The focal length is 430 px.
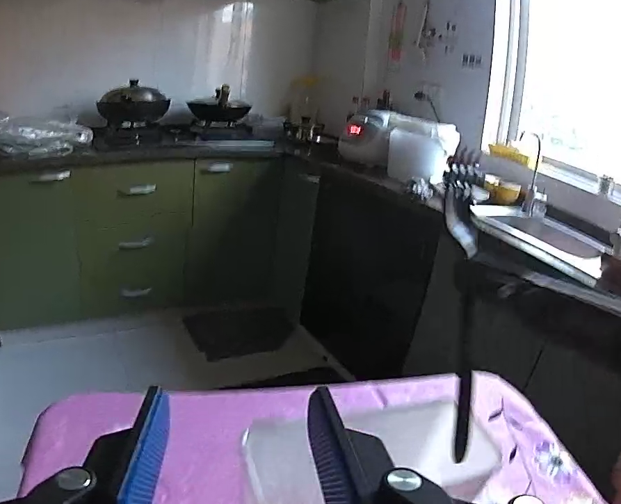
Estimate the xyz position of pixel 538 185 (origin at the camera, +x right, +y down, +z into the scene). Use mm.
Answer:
(859, -262, 1427)

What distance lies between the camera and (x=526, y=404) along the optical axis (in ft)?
1.663

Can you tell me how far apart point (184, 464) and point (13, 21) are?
2.103 meters

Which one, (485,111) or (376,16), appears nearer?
(485,111)

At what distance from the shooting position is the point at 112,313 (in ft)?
5.600

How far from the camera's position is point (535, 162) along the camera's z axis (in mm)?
1414

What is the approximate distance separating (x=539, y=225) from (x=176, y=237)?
1.394m

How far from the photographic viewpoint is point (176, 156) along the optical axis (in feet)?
5.248

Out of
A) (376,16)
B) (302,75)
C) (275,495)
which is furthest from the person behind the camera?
(302,75)

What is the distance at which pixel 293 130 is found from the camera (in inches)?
83.32

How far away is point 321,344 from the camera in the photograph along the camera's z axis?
1747mm

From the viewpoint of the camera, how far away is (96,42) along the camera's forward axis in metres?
1.697

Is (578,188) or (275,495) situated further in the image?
(578,188)

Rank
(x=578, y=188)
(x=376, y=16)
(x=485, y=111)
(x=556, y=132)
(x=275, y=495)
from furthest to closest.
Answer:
(x=376, y=16)
(x=485, y=111)
(x=556, y=132)
(x=578, y=188)
(x=275, y=495)

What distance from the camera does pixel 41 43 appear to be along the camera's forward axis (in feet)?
5.091

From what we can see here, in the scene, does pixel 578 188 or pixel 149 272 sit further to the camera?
pixel 149 272

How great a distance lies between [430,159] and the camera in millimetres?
1394

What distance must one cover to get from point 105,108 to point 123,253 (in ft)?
2.073

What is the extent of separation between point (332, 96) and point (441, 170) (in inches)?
40.91

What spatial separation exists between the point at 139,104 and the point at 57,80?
1.719 ft

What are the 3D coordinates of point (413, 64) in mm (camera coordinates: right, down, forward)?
(514, -891, 1866)

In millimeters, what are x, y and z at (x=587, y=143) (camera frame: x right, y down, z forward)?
(1082, -435, 1363)

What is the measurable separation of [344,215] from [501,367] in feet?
2.544
